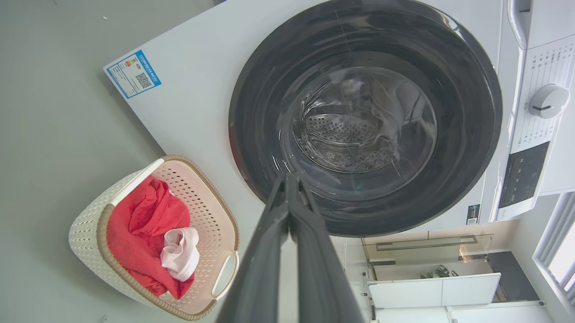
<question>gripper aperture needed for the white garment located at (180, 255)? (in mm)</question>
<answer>77 millimetres</answer>
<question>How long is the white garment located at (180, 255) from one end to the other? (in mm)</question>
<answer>113 millimetres</answer>
